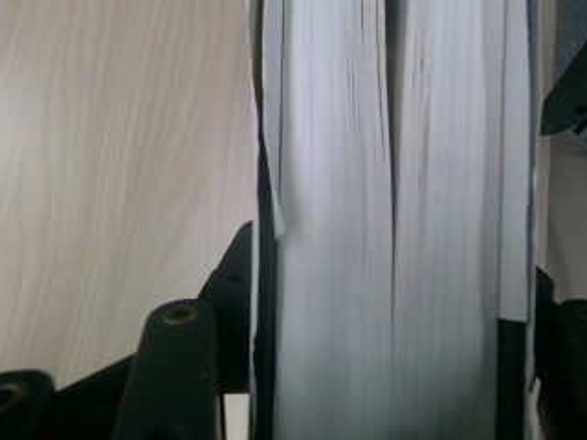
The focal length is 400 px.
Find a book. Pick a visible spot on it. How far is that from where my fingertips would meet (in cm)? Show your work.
Where the fingertips would meet: at (357, 246), depth ≈ 11.4 cm
Book: at (397, 88), depth ≈ 6.9 cm
Ahead = object depth - fingertip depth = 6.9 - 11.4 = -4.5 cm
Right of the fingertips ≈ 0.3 cm
Down from the fingertips ≈ -3.0 cm
Straight-line distance = sqrt(ahead^2 + right^2 + down^2) = sqrt((-4.5)^2 + 0.3^2 + (-3.0)^2) = 5.4 cm
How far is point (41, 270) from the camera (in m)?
0.277
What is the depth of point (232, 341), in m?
0.072
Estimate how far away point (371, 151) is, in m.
0.066
